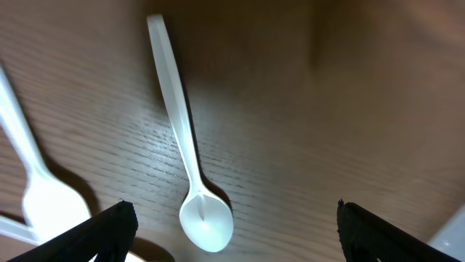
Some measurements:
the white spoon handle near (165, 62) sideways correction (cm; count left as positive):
+4
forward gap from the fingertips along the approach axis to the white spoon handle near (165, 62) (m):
0.06
